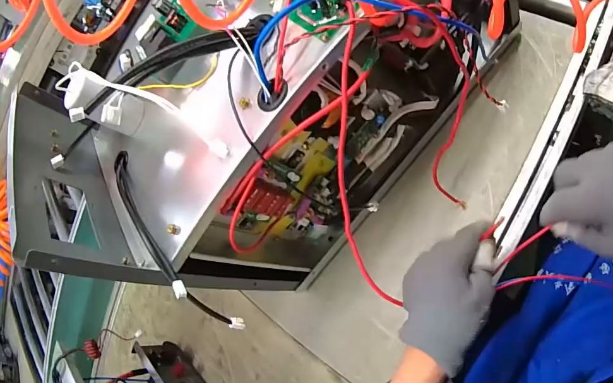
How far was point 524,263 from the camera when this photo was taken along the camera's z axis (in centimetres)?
54.5

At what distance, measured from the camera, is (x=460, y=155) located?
0.482 m

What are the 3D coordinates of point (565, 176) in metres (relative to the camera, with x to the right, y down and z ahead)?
(0.186, -0.009, 0.236)

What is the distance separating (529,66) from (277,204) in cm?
38.3

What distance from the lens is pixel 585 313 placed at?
1.311 ft

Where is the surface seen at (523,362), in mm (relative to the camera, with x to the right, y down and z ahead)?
(268, 233, 417)

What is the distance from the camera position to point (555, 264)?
0.473 m

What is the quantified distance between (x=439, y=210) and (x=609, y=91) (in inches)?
10.82

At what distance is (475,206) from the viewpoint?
455 mm

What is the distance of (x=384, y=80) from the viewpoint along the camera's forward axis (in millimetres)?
523

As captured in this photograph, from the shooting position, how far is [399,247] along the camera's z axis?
0.501 m

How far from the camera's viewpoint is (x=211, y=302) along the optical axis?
0.652 meters

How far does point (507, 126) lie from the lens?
0.455m

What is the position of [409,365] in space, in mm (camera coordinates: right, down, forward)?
(78, 146, 295)
